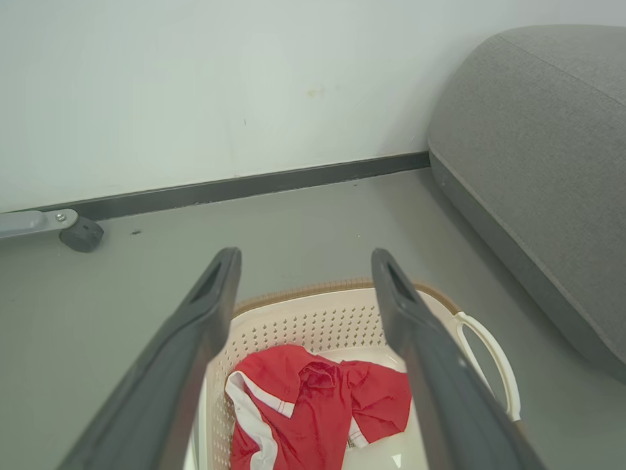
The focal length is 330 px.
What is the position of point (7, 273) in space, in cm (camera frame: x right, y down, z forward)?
(-49.4, 6.1, 48.8)

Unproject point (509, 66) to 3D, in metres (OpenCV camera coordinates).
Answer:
(0.285, -0.245, 0.477)

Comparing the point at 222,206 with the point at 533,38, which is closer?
the point at 533,38

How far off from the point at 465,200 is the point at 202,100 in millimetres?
471

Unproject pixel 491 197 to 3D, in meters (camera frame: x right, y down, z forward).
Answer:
(0.283, -0.059, 0.521)

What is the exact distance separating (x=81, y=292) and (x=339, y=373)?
0.41 metres

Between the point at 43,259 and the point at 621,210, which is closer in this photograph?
the point at 621,210

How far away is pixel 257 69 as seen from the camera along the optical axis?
49.6cm

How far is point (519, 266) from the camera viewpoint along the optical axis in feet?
1.65

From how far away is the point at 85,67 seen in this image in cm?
41.5

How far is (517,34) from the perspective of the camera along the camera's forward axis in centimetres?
49.5

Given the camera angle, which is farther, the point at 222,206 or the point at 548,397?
the point at 222,206

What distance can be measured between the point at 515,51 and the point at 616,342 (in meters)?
0.41

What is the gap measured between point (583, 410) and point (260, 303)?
0.48 meters

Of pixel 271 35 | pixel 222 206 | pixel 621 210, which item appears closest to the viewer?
pixel 621 210

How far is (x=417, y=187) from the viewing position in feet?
2.39

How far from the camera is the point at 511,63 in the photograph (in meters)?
0.47

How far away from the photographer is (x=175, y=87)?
0.47 m

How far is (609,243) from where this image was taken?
37.5 centimetres

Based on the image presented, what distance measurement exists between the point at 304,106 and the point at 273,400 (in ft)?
1.52

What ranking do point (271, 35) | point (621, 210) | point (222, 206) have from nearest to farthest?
point (621, 210), point (271, 35), point (222, 206)

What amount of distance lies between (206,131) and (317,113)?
0.19m

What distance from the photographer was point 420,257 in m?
0.60
